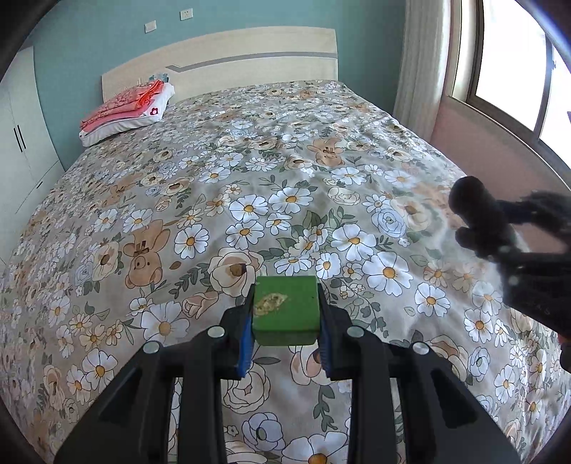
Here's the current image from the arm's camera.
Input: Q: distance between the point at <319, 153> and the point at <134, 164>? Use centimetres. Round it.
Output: Roughly 62 cm.
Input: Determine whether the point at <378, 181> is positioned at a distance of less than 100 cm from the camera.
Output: Yes.
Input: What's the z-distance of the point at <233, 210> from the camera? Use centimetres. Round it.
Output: Roughly 39 cm.
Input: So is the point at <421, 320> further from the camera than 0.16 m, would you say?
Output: Yes.
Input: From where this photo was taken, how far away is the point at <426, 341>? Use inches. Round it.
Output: Roughly 9 in.
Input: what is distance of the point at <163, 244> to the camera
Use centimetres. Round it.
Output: Roughly 34 cm.
